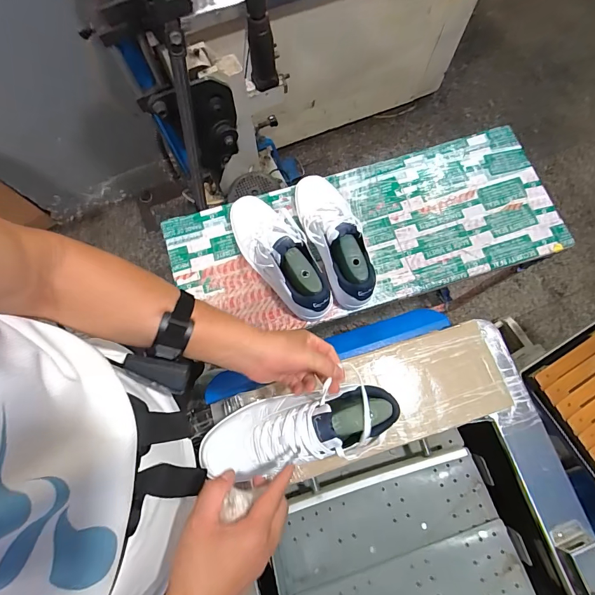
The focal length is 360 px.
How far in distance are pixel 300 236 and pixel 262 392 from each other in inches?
11.18

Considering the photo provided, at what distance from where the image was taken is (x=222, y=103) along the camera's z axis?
0.84 m

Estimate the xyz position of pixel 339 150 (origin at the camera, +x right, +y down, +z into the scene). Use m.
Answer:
(0.188, -0.651, 1.585)

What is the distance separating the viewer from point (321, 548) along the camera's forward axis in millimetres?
610

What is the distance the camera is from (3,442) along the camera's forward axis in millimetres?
235

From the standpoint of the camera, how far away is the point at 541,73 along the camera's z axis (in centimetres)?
170.7

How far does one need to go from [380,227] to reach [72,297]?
1.977ft

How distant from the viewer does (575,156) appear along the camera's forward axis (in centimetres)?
158.3

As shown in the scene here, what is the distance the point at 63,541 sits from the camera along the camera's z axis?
0.24m

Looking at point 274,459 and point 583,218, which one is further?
point 583,218

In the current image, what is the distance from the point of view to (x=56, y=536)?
24.0 centimetres

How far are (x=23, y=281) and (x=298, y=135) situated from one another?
57.04 inches

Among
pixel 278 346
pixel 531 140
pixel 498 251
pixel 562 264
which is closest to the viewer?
pixel 278 346

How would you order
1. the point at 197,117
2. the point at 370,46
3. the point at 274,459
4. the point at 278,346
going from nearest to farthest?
the point at 278,346
the point at 274,459
the point at 197,117
the point at 370,46

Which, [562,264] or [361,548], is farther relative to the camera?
[562,264]

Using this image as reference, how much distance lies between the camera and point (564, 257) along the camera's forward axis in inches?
57.42

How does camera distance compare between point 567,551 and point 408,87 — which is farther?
point 408,87

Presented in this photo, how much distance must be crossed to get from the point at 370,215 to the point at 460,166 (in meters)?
0.24

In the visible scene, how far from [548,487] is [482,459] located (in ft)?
0.32

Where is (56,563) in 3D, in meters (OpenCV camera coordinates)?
(-0.162, 0.179, 0.240)

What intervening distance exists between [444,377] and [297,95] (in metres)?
1.19

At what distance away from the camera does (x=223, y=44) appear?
104.5 cm

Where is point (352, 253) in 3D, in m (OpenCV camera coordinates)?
(0.097, -0.077, 0.631)
